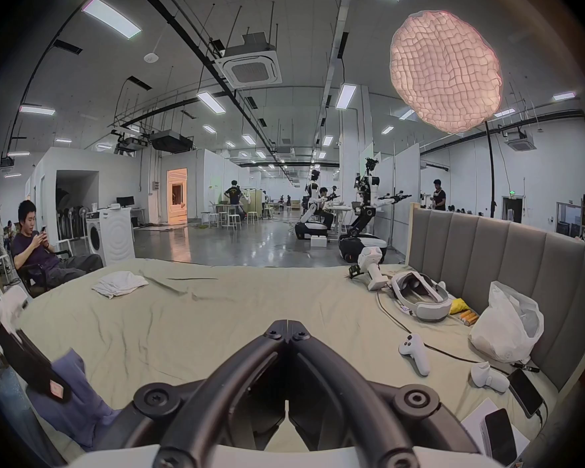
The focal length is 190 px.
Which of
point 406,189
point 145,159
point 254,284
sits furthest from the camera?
point 145,159

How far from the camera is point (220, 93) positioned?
363.3cm

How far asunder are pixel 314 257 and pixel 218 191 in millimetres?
5612

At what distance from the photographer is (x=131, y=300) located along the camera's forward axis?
53.5 cm

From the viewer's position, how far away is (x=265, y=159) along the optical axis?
705.6 centimetres

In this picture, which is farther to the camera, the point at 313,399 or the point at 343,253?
the point at 343,253

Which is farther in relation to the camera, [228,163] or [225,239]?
[228,163]

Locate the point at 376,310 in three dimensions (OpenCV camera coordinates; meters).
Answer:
(0.295, 0.267, 0.586)

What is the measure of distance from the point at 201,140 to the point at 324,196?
5872mm

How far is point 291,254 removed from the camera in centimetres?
304.9

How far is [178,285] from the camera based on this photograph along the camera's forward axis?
0.726 metres

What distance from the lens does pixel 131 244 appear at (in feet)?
6.934

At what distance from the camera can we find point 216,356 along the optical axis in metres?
0.370

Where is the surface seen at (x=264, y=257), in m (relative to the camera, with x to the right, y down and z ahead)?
(-0.427, 0.361, 2.831)

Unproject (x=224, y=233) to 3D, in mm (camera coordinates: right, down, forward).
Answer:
(-1758, -19, 4701)

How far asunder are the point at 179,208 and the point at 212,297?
743.7cm

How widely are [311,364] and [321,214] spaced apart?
4364 mm

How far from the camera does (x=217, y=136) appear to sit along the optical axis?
6.662m

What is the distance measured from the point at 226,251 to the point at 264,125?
599.6 cm

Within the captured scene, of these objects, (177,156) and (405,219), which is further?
(177,156)

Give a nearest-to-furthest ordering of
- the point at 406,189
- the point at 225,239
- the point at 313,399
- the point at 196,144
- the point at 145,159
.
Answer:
the point at 313,399
the point at 406,189
the point at 225,239
the point at 145,159
the point at 196,144

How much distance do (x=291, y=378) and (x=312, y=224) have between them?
3.996m

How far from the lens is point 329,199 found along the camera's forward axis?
3954mm
